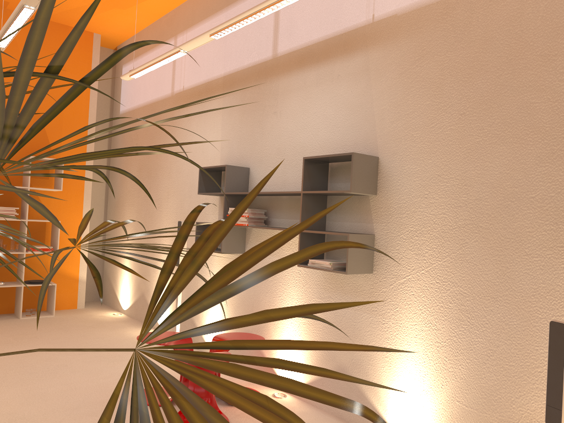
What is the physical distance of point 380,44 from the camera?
335 cm

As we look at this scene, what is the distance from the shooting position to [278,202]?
412 centimetres

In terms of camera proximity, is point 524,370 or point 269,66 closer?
point 524,370

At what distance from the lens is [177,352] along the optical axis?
1.01 m

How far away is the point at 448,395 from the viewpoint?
2.81 m

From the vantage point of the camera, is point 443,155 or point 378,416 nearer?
point 378,416

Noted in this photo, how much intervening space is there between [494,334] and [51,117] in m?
2.42

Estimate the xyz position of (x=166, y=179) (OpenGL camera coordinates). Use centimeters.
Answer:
(-138, 38, -581)

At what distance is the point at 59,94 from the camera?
258 inches

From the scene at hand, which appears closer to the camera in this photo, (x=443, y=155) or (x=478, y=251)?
(x=478, y=251)

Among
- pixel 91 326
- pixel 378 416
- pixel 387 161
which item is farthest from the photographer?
pixel 91 326

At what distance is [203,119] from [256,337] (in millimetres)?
2469

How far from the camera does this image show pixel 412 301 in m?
3.04

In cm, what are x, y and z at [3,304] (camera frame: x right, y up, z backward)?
(-353, -118, -619)

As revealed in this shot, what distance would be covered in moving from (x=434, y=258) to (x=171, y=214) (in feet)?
11.5

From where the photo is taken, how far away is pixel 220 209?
190 inches

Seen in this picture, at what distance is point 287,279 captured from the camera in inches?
157

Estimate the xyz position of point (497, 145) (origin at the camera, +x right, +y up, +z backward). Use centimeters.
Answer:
(117, 36, -267)

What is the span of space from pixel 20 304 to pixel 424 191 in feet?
17.1

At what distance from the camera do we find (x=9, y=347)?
4748mm

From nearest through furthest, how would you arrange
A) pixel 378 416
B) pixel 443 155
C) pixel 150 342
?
pixel 378 416
pixel 443 155
pixel 150 342

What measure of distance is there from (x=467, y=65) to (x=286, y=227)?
6.12ft

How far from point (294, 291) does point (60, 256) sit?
4.11 meters
